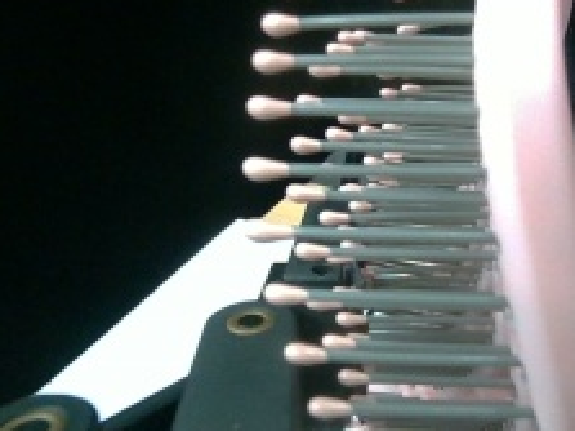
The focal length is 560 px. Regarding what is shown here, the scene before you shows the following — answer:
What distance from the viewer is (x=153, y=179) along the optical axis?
1251 mm

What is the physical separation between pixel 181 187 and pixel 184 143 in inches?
3.83

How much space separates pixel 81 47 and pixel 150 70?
14.0 cm

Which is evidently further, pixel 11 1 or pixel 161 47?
pixel 161 47

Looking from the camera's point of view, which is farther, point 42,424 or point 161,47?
point 161,47

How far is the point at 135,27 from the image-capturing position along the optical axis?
3.849 feet

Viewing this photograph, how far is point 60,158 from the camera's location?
1.127 m

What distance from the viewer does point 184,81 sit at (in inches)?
49.63

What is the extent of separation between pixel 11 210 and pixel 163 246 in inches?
12.13

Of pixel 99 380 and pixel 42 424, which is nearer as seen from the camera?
pixel 42 424

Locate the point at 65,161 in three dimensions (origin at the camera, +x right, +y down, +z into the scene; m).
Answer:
(-0.411, -0.103, 1.134)

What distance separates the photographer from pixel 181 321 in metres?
0.561

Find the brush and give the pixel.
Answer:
[535,215]

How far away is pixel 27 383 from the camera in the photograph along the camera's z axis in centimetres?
115.3

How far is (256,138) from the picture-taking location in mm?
1406

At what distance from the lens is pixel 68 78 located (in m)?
1.113

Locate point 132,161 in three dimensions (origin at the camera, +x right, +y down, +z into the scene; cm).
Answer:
(-31.1, -11.2, 121.4)

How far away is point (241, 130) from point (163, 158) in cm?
20.9
